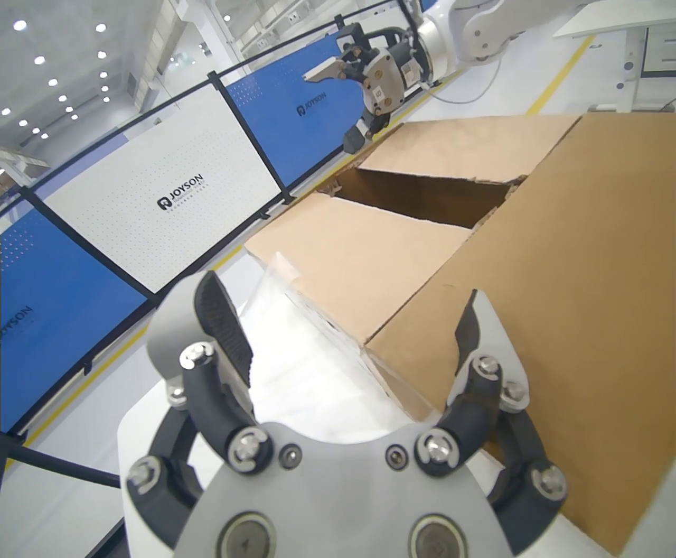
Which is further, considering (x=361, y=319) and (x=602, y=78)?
(x=602, y=78)

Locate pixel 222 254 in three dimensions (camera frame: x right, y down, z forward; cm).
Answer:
(-114.6, -22.9, 235.0)

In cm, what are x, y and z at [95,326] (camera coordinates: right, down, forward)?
(-194.3, 37.1, 185.9)

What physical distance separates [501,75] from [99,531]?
4.959 meters

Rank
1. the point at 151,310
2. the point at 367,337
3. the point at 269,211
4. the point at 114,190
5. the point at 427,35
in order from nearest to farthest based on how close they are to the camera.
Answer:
the point at 367,337
the point at 427,35
the point at 114,190
the point at 151,310
the point at 269,211

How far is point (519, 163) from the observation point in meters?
0.213

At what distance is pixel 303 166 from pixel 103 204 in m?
1.713

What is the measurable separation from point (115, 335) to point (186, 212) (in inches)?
46.12

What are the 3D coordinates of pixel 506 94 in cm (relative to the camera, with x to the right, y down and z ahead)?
(163.1, -187.3, 242.0)

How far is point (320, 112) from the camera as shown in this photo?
256.2 centimetres

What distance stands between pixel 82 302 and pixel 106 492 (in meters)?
1.359

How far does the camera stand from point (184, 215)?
80.95 inches

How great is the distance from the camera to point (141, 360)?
1715 mm

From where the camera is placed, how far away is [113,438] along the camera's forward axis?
131.1 cm

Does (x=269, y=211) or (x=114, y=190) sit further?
(x=269, y=211)

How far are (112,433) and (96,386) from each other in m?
0.599

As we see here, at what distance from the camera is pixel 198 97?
1.870 meters

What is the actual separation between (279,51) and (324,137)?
821mm

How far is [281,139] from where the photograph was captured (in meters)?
2.391

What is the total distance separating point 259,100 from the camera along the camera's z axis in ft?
7.055

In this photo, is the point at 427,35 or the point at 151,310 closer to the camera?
the point at 427,35

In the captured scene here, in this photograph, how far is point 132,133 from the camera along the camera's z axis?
1688 millimetres

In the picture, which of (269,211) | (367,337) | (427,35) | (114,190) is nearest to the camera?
(367,337)
